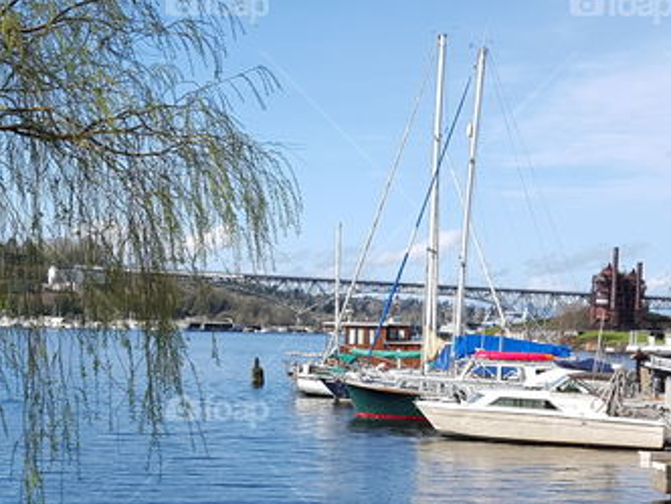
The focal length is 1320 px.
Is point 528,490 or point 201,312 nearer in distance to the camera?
point 201,312

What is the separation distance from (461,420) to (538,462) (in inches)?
226

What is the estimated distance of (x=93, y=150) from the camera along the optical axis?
6853 millimetres

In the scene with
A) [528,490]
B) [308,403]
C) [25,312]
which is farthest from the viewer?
[308,403]

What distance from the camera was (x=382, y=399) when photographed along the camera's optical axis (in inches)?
2245

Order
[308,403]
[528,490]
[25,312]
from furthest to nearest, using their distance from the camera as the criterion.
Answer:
[308,403], [528,490], [25,312]

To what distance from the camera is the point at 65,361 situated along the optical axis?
22.6 feet

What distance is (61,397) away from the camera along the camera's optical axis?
276 inches

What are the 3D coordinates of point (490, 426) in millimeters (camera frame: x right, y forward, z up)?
(5576, 48797, -6360)

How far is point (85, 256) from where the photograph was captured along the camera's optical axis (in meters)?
6.85

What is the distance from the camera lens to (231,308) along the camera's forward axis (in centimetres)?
813

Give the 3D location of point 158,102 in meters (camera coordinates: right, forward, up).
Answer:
(-0.96, 7.14, 0.81)

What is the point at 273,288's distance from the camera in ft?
32.0

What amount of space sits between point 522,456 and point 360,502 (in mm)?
14342

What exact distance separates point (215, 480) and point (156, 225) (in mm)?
28782

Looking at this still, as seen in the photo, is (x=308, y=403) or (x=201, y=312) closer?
(x=201, y=312)

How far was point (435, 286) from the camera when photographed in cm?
6038

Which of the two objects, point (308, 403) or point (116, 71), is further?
point (308, 403)

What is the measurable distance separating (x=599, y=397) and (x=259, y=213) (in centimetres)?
4390

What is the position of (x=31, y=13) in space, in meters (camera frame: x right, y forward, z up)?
(-1.60, 6.91, 1.25)

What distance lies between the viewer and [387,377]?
193 feet

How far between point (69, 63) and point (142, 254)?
3.46ft

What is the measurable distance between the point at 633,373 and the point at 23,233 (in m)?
69.6
